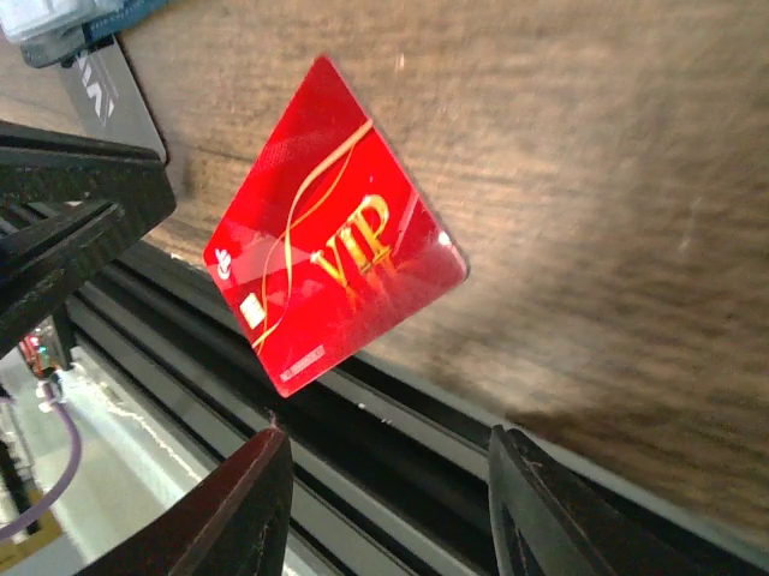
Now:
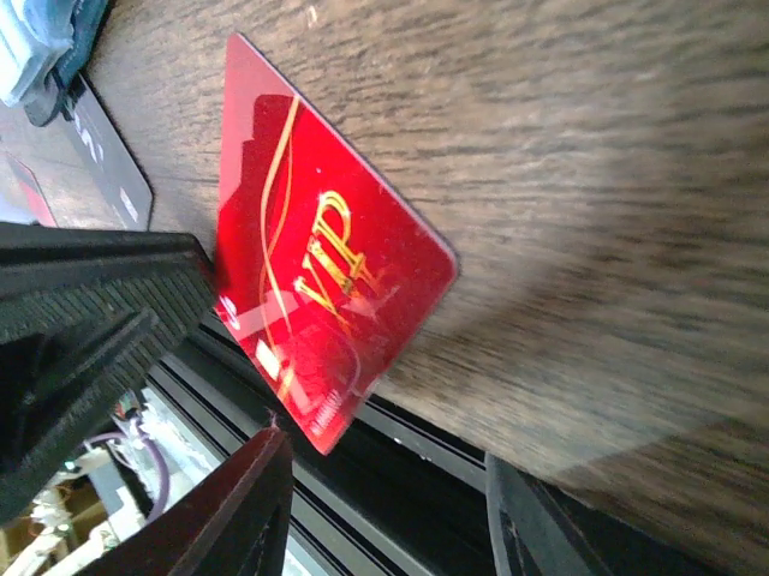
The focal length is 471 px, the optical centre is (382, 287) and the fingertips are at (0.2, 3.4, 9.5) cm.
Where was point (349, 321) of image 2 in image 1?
[357, 294]
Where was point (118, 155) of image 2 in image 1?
[135, 115]
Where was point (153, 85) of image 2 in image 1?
[207, 67]
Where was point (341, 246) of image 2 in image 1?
[371, 238]
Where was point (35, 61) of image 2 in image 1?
[73, 13]
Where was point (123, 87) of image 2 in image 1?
[166, 59]
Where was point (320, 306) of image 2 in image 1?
[331, 278]
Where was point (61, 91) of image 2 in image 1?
[85, 44]
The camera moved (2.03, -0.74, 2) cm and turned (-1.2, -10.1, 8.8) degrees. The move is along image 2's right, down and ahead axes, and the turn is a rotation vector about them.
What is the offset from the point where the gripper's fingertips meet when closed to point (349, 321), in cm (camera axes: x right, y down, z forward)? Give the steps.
In image 1: (357, 294)
Lens distortion: small
Corrected for the turn = (357, 294) rotated by (1.2, 10.1, -8.8) degrees = (441, 282)
Parallax in x = 441 - 349 = 92 px
Pixels from centre = 441 - 382 = 59 px
Depth = (focal length * move right - pixels from centre * move ahead) / parallax = (471 * 2.03 - 59 * 2) / 92 = (956.13 - 118) / 92 = 838.13 / 92 = 9.1 cm
Right of the camera = (x - centre x) * depth / focal length = (349 - 382) * 9.1 / 471 = -0.6 cm
Down from the camera = (y - centre y) * depth / focal length = (321 - 287) * 9.1 / 471 = 0.7 cm
Offset = (right, down, depth) - fingertips = (-0.6, 0.7, 9.1) - (0.2, 3.4, 9.5) = (-0.8, -2.7, -0.4) cm
Is that point where the fingertips would close? no
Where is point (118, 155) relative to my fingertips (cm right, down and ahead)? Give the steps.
In image 1: (135, 115)
Lens distortion: small
Corrected for the turn = (135, 115) rotated by (1.2, 10.1, -8.8) degrees = (210, 148)
Parallax in x = 210 - 118 = 92 px
Pixels from centre = 210 - 382 = -172 px
Depth = (focal length * move right - pixels from centre * move ahead) / parallax = (471 * 2.03 - (-172) * 2) / 92 = (956.13 - (-344)) / 92 = 1300.13 / 92 = 14.1 cm
Right of the camera = (x - centre x) * depth / focal length = (118 - 382) * 14.1 / 471 = -7.9 cm
Down from the camera = (y - centre y) * depth / focal length = (155 - 287) * 14.1 / 471 = -4.0 cm
Offset = (right, down, depth) - fingertips = (-7.9, -4.0, 14.1) - (0.2, 3.4, 9.5) = (-8.1, -7.4, 4.6) cm
Is that point where the fingertips would close? no
